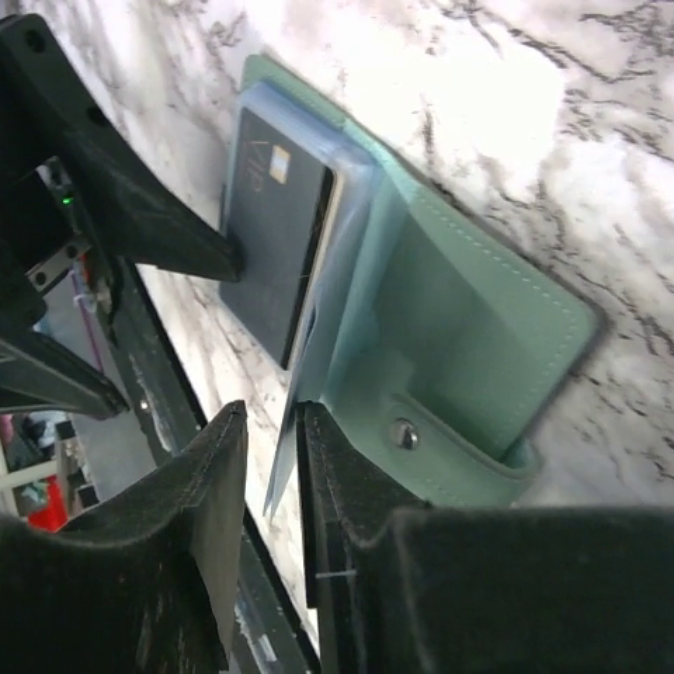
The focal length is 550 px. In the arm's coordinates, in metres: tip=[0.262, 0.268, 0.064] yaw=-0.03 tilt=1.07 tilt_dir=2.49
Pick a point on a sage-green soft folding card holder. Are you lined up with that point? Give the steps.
Sage-green soft folding card holder: pixel (452, 340)
Going straight down, the gripper lands at: (407, 372)
Error right in the image ≈ 0.017 m
Error up in the image ≈ 0.016 m
Image right, in the arm's axes = (cos(yaw), sin(yaw)) = (cos(-0.03), sin(-0.03)) = (1.000, -0.030)
Image up, in the arm's axes = (-sin(yaw), cos(yaw)) = (0.030, 1.000)
Move = error right × image right + error up × image up = 0.017 × (1.000, -0.030) + 0.016 × (0.030, 1.000) = (0.017, 0.015) m
Goal = tip + move = (0.262, 0.268) + (0.017, 0.015) = (0.279, 0.283) m
Length of the move = √(0.017² + 0.015²) = 0.023 m
Lined up (within 0.02 m)? 0.023 ≥ 0.02, so no
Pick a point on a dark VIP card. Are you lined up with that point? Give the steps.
Dark VIP card: pixel (281, 195)
Going straight down, the gripper lands at: (407, 372)
Error right in the image ≈ -0.049 m
Error up in the image ≈ 0.053 m
Image right, in the arm's axes = (cos(yaw), sin(yaw)) = (cos(-0.03), sin(-0.03)) = (1.000, -0.030)
Image up, in the arm's axes = (-sin(yaw), cos(yaw)) = (0.030, 1.000)
Move = error right × image right + error up × image up = -0.049 × (1.000, -0.030) + 0.053 × (0.030, 1.000) = (-0.047, 0.054) m
Goal = tip + move = (0.262, 0.268) + (-0.047, 0.054) = (0.215, 0.322) m
Length of the move = √((-0.047)² + 0.054²) = 0.072 m
Lined up (within 0.02 m)? 0.072 ≥ 0.02, so no
